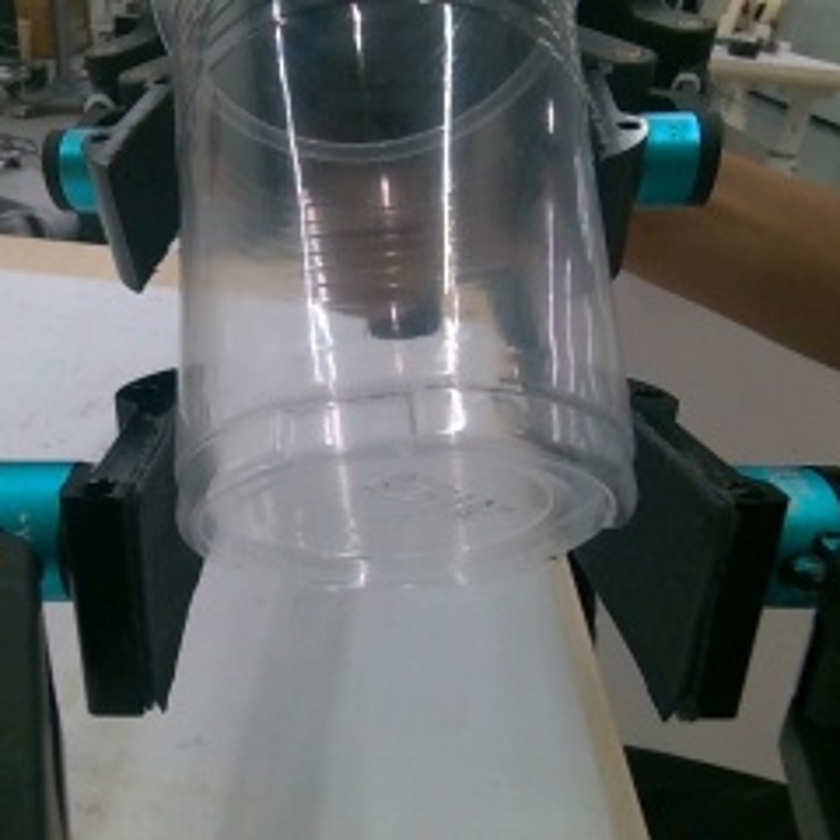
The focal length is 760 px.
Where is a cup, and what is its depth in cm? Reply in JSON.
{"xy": [400, 351], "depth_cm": 7.8}
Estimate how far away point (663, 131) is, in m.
0.133
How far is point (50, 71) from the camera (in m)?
4.134
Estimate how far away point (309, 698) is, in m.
0.245
